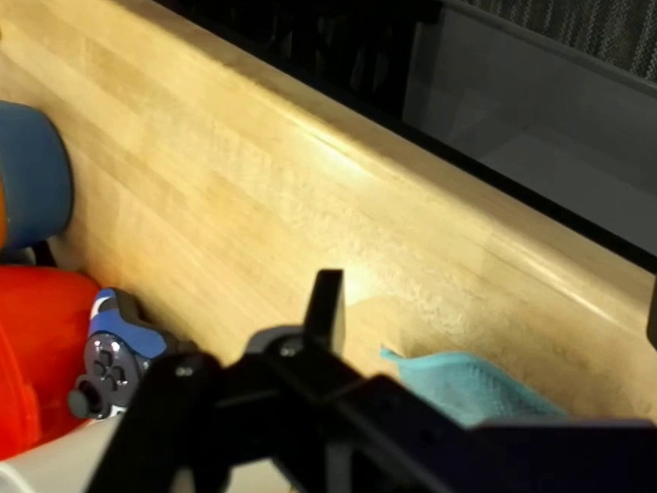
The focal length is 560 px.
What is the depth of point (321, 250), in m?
0.26
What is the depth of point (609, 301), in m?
0.19
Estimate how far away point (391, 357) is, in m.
0.23
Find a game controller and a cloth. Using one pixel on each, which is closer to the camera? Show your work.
Game controller: pixel (126, 342), depth ≈ 31.6 cm
Cloth: pixel (455, 380), depth ≈ 21.0 cm
Comparison: 21.0 < 31.6
Answer: cloth
